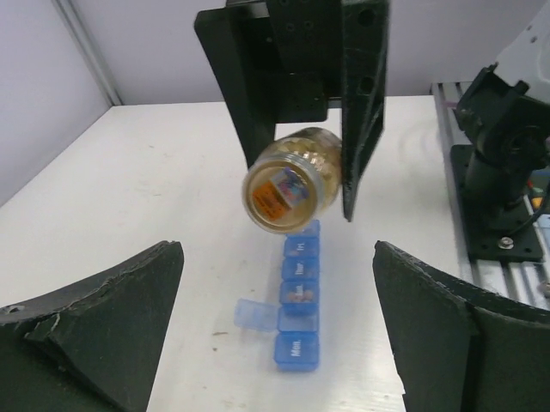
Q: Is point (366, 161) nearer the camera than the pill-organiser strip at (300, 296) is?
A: Yes.
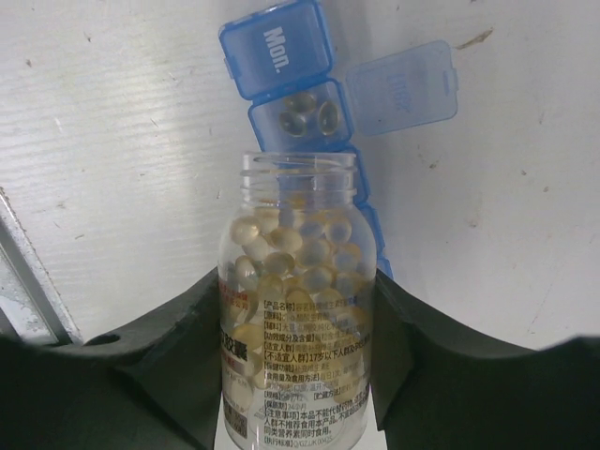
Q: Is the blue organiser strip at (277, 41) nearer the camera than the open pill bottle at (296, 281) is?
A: No.
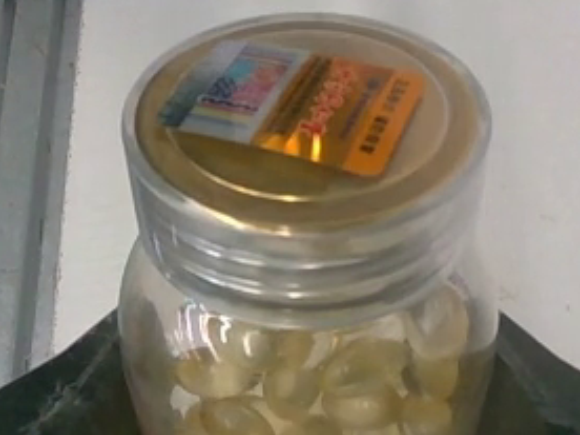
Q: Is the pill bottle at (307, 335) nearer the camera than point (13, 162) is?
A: Yes.
